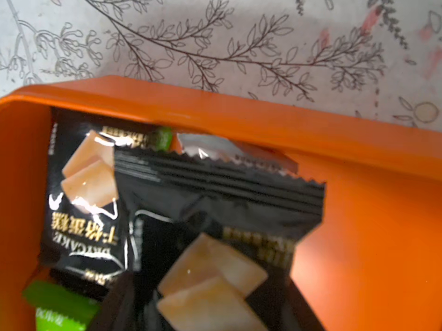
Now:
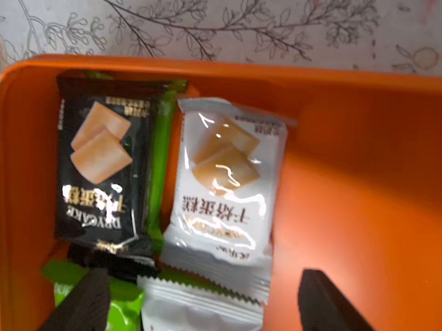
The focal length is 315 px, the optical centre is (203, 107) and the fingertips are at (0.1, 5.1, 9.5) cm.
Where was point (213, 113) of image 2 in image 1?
[212, 150]
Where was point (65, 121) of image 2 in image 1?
[57, 146]
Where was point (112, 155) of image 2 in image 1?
[105, 186]
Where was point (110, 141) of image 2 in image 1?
[104, 171]
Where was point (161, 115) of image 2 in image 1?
[159, 145]
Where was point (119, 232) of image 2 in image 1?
[108, 264]
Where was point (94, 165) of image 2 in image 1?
[86, 194]
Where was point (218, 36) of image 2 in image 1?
[221, 65]
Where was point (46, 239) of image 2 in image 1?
[29, 259]
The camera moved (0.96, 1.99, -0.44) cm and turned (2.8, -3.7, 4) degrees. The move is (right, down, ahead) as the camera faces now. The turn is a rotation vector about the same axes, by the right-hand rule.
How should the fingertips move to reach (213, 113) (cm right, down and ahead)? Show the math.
In image 1: (212, 150)
Lens distortion: small
With the camera's turn undone = (212, 150) rotated by (-2.8, 3.7, -4) degrees = (236, 165)
Parallax in y = 165 - 113 = 52 px
Pixels from centre = 165 - 107 = 58 px
Depth = (focal length × move down - pixels from centre × move ahead) / parallax = (315 × 1.99 - 58 × (-0.44)) / 52 = (626.85 - (-25.52)) / 52 = 652.37 / 52 = 12.5 cm
Right of the camera = (x - centre x) × depth / focal length = (213 - 203) × 12.5 / 315 = 0.4 cm
Down from the camera = (y - centre y) × depth / focal length = (113 - 107) × 12.5 / 315 = 0.2 cm
Offset = (right, down, depth) - fingertips = (0.4, 0.2, 12.5) - (0.1, 5.1, 9.5) = (0.3, -4.9, 3.0) cm
Would closing now pinch that exact spot? no
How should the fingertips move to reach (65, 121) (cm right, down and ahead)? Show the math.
In image 1: (57, 146)
Lens distortion: small
With the camera's turn undone = (57, 146) rotated by (-2.8, 3.7, -4) degrees = (83, 170)
Parallax in y = 170 - 121 = 49 px
Pixels from centre = 170 - 107 = 63 px
Depth = (focal length × move down - pixels from centre × move ahead) / parallax = (315 × 1.99 - 63 × (-0.44)) / 49 = (626.85 - (-27.72)) / 49 = 654.57 / 49 = 13.4 cm
Right of the camera = (x - centre x) × depth / focal length = (65 - 203) × 13.4 / 315 = -5.9 cm
Down from the camera = (y - centre y) × depth / focal length = (121 - 107) × 13.4 / 315 = 0.6 cm
Offset = (right, down, depth) - fingertips = (-5.9, 0.6, 13.4) - (0.1, 5.1, 9.5) = (-6.0, -4.5, 3.9) cm
Would closing now pinch that exact spot? no
